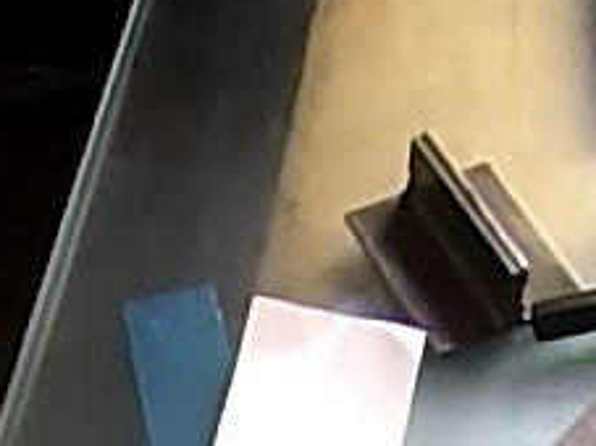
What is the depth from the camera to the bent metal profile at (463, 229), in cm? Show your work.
Opposite edges: (410, 139), (535, 305)
Actual size across the view ≈ 6.9 cm
Apparent size = √((535 − 410)² + (305 − 139)²) = 208 px
Focal length ≈ 1480 px
Distance = focal length × actual size / apparent size = 1480 × 6.9 / 208 = 49.1 cm
